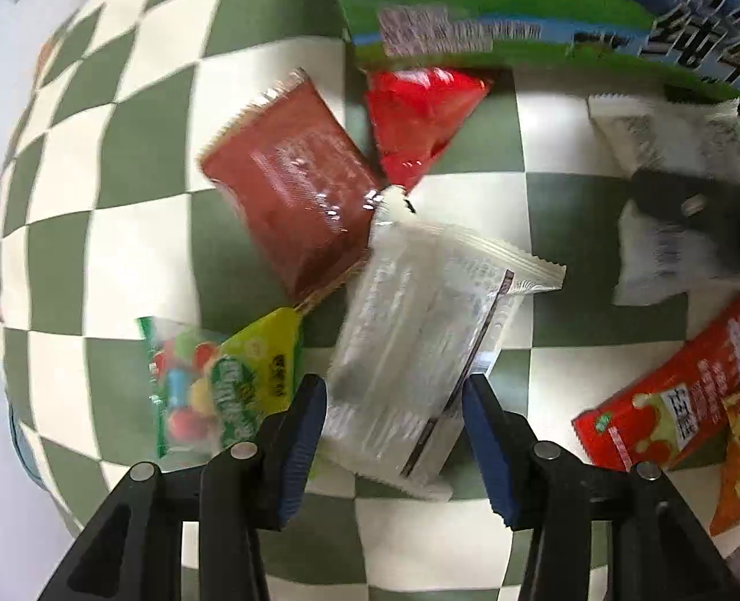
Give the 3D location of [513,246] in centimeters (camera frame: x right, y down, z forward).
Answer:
(4.8, -1.8, 11.2)

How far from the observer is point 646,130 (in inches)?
3.91

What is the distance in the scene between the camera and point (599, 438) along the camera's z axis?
11.7 centimetres

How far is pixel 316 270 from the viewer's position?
132 millimetres

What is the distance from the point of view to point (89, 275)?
5.84 inches

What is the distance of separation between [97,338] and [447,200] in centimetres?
18.6

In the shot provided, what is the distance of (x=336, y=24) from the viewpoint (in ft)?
0.411

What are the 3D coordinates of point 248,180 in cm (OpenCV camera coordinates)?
(-5.0, -4.8, 13.2)

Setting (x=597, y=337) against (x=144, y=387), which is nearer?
(x=597, y=337)

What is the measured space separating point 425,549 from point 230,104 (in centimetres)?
21.9

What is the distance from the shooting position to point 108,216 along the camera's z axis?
0.479 feet

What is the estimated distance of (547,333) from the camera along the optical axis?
122mm

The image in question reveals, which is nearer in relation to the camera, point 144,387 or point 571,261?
point 571,261

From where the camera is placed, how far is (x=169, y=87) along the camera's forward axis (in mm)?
139

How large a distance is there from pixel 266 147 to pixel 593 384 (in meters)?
0.162

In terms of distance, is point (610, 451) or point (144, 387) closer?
point (610, 451)

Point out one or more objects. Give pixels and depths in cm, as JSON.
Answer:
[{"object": "checkered cloth", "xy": [157, 220], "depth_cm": 14.2}]

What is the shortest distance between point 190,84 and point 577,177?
0.593 feet
